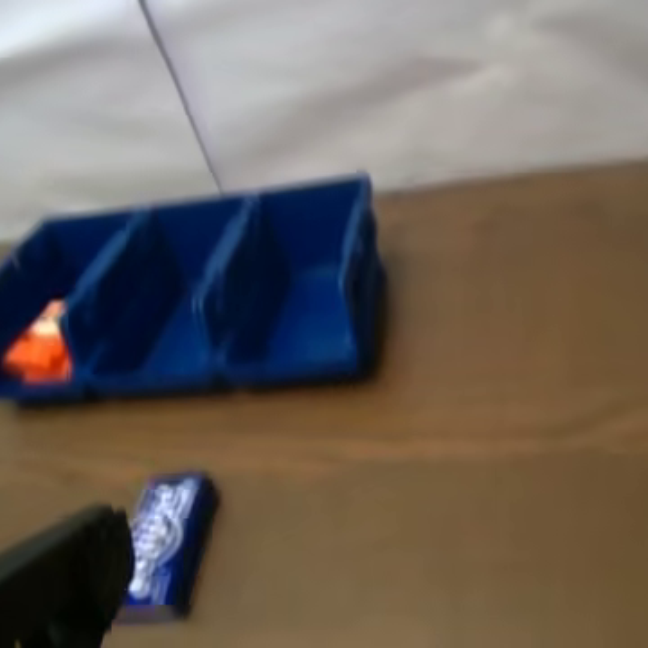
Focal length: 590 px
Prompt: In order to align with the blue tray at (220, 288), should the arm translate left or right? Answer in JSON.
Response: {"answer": "left"}

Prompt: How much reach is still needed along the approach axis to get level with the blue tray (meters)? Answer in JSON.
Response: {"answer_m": 0.281}

